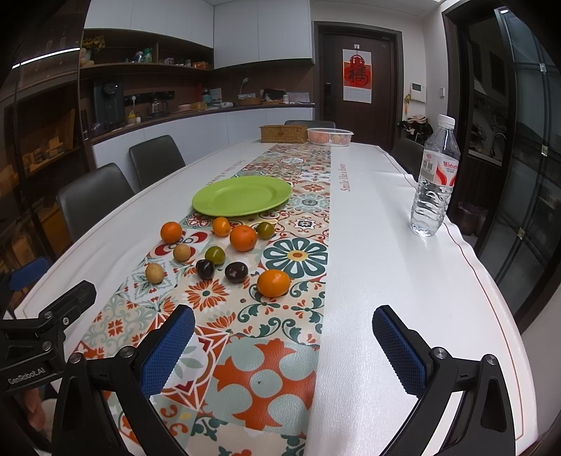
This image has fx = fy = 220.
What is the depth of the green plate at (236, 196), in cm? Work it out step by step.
Physical size ≈ 21.3 cm
Opposite edges: (192, 204), (290, 187)
Size in pixels = √((290 - 192)² + (204 - 187)²) = 99 px
Depth = focal length · physical size / size in pixels = 220 · 21.3 / 99 = 47.3 cm
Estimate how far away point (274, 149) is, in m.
0.957
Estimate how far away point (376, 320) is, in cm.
10.3
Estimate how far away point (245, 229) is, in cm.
30.3
